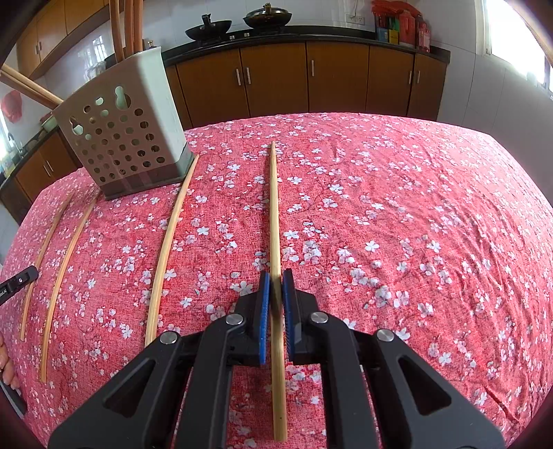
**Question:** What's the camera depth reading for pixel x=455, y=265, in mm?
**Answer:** 118 millimeters

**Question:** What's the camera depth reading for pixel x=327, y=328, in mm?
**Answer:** 67 millimeters

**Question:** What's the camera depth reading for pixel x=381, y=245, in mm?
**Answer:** 139 millimeters

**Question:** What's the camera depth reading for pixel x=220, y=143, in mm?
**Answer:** 251 millimeters

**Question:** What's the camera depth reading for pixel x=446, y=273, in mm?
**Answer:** 115 millimeters

